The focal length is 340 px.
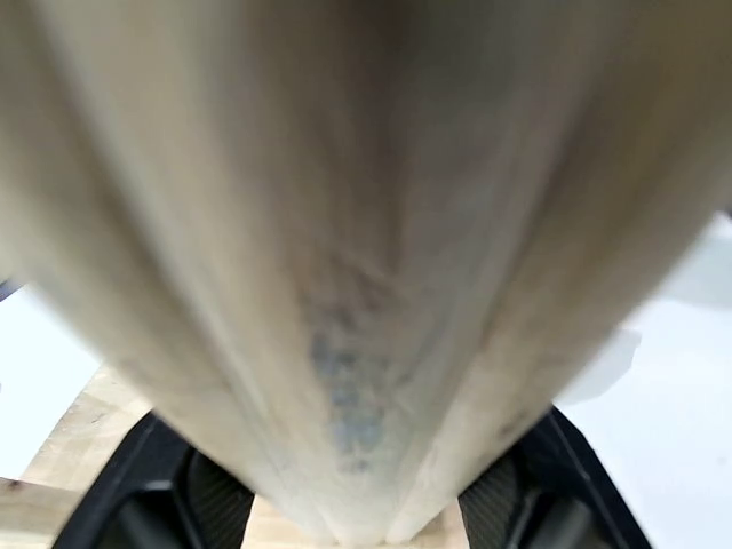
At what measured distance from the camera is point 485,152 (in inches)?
1.63

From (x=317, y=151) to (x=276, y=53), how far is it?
10 mm

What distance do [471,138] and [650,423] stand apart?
18.5 cm

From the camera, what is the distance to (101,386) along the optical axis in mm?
220

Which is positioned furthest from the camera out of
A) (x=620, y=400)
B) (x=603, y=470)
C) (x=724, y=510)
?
(x=620, y=400)

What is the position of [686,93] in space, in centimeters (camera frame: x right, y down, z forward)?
(3.6, -2.3, 3.9)

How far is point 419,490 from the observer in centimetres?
7.1

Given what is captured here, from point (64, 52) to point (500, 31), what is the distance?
5.1 centimetres

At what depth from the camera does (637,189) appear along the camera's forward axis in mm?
44

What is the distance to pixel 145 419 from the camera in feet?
0.202

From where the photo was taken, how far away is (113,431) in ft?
0.614

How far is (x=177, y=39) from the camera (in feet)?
0.124

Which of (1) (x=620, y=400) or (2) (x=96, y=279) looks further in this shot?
(1) (x=620, y=400)

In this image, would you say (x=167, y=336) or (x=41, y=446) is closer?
(x=167, y=336)

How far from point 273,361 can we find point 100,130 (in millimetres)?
38

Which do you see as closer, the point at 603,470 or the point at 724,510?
the point at 603,470

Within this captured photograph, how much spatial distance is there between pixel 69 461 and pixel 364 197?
22.6cm

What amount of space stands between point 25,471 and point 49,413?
0.149 ft

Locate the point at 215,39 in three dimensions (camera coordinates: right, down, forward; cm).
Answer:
(-1.6, -2.8, 3.7)

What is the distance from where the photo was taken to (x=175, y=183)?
0.146ft

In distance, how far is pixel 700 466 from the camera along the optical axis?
143 millimetres

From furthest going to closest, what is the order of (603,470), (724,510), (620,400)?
(620,400) > (724,510) > (603,470)

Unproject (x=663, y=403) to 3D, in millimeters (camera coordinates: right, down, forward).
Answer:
(142, 49, 166)
